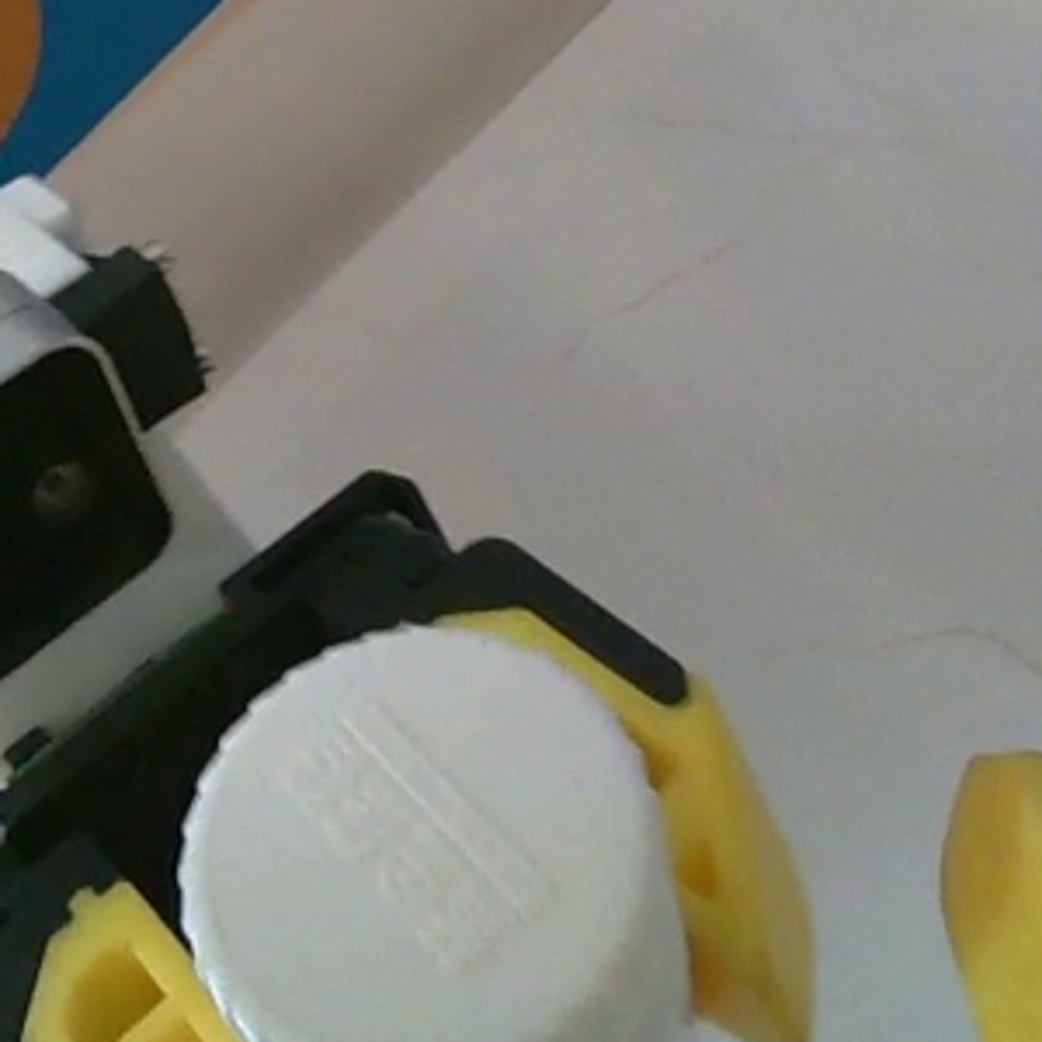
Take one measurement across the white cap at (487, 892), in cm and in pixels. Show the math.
Physical size: about 3.9 cm
Endpoints: (182, 892), (672, 892)
Size in pixels = 672 - 182 = 490 px
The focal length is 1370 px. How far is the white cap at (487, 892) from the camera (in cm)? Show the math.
Distance = focal length * physical size / size in pixels = 1370 * 3.9 / 490 = 10.9 cm
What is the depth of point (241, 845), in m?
0.11
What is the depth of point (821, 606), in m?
0.45
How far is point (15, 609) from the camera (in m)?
0.17
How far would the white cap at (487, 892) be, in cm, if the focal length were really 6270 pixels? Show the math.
Distance = focal length * physical size / size in pixels = 6270 * 3.9 / 490 = 49.9 cm
